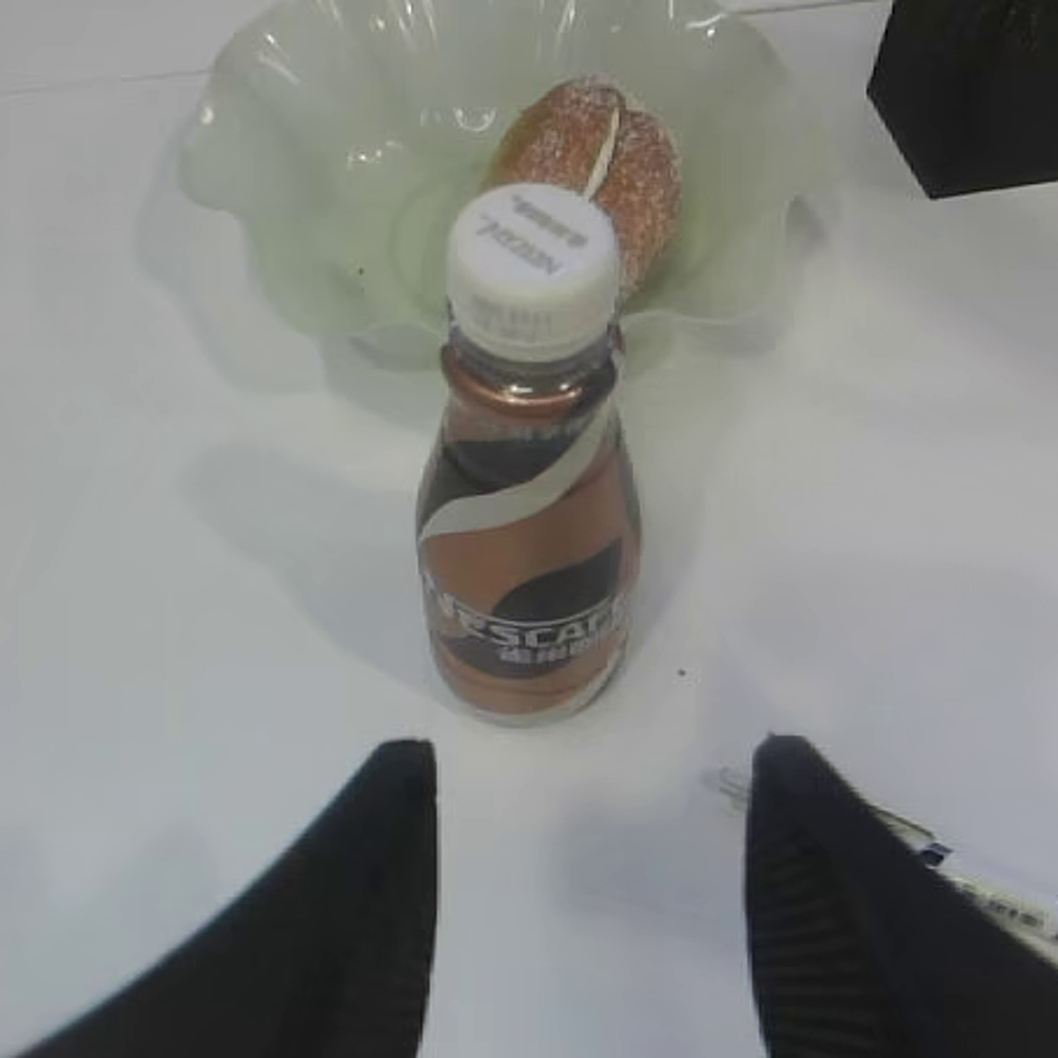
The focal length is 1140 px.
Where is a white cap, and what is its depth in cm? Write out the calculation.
Position in the image: (531, 253)
Opposite edges: (533, 185), (533, 360)
Span in pixels = 360 - 185 = 175 px
True span ≈ 3.3 cm
Distance from the camera = focal length · true span / span in pixels = 1140 · 3.3 / 175 = 21.5 cm
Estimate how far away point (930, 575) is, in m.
0.367
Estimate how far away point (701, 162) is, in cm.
43.7
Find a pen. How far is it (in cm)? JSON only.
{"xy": [1049, 916], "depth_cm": 30.1}
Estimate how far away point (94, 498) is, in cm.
37.2
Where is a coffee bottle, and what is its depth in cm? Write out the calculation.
Position in the image: (531, 531)
Opposite edges: (431, 461), (622, 445)
Span in pixels = √((622 - 431)² + (461 - 445)²) = 192 px
True span ≈ 4.3 cm
Distance from the camera = focal length · true span / span in pixels = 1140 · 4.3 / 192 = 25.5 cm
